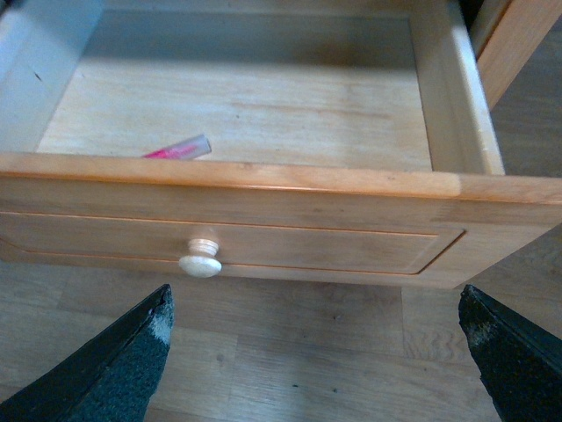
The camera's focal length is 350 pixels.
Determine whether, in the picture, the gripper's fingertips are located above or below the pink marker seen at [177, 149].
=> Below.
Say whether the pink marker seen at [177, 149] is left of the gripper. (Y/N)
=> Y.
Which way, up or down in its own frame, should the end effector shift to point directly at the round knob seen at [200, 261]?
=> down
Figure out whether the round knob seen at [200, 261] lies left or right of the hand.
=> left
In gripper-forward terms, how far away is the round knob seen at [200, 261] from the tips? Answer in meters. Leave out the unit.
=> 0.08
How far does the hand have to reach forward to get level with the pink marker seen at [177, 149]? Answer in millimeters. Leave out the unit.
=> 194
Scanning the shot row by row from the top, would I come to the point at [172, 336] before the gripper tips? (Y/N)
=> N.
